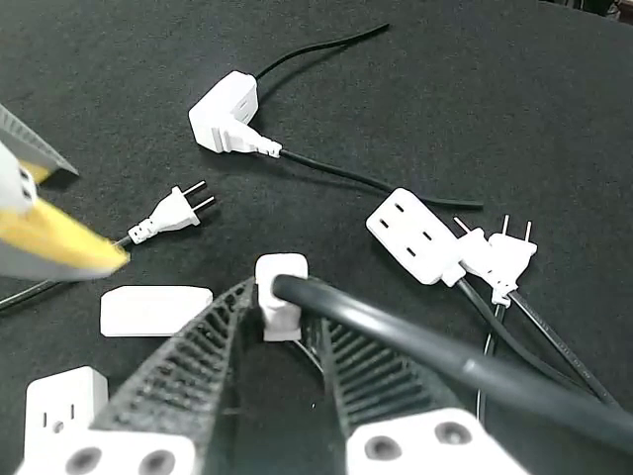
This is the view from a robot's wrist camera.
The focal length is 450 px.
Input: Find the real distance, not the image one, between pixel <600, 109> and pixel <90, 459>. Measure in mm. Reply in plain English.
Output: A string stretched from pixel <600, 109> to pixel <90, 459> would measure 355 millimetres.
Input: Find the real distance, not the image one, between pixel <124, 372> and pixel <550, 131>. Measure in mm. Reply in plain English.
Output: A string stretched from pixel <124, 372> to pixel <550, 131> would measure 297 millimetres.
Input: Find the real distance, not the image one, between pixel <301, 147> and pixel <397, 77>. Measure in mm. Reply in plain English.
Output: A string stretched from pixel <301, 147> to pixel <397, 77> would measure 95 millimetres.
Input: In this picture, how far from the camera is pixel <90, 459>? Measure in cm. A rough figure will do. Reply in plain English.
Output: The z-distance from the camera to pixel <90, 459> is 7 centimetres.
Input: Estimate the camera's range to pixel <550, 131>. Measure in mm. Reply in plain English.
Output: Relative to the camera, pixel <550, 131> sits at a depth of 301 millimetres.
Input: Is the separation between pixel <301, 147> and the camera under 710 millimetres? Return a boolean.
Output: True
